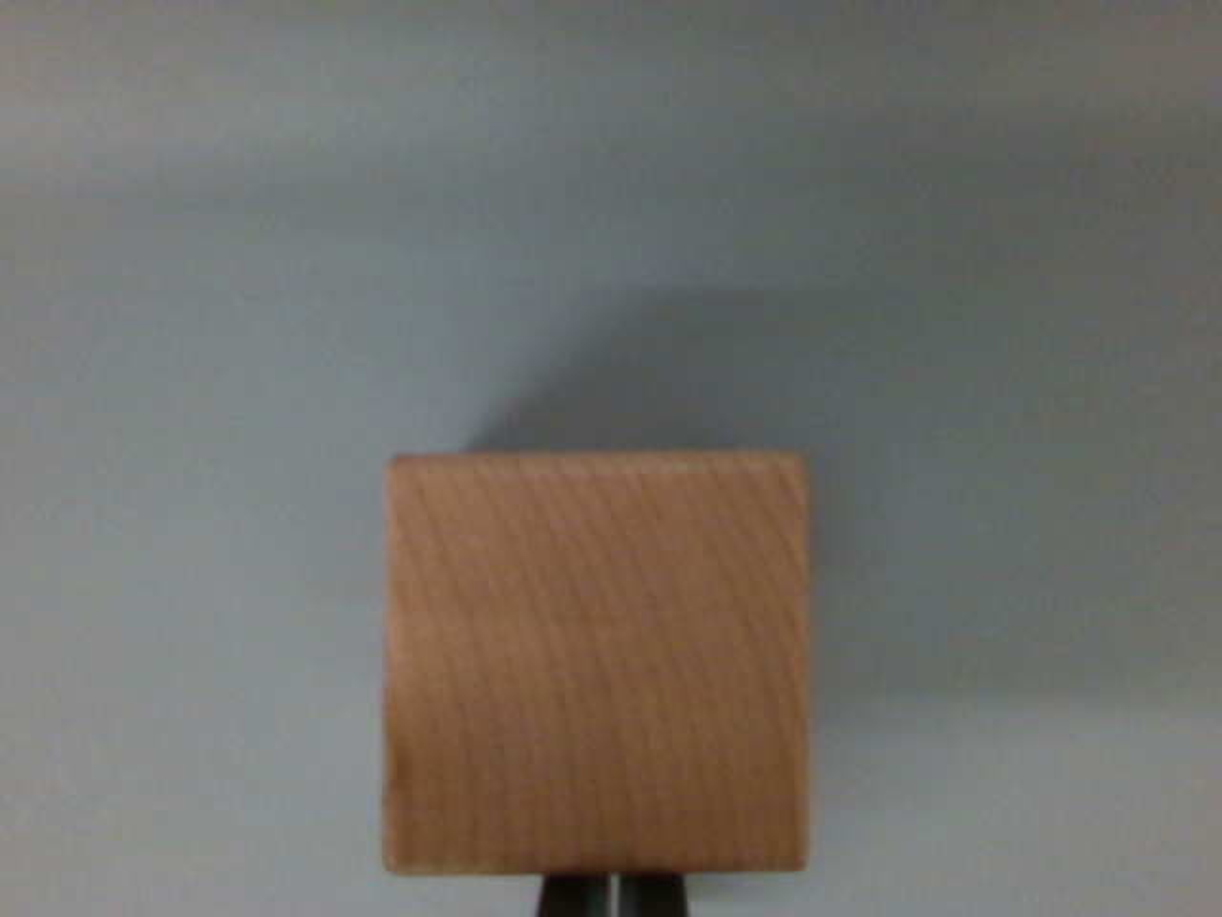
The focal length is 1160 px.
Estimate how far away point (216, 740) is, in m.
0.162
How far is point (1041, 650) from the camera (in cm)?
16.3
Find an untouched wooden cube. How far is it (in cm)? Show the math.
Location: (596, 707)
Endpoints: (386, 661), (806, 661)
Size in pixels = 806 - 386 = 420 px
Physical size ≈ 4.2 cm
Depth = focal length · physical size / size in pixels = 1160 · 4.2 / 420 = 11.6 cm
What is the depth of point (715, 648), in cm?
11.7
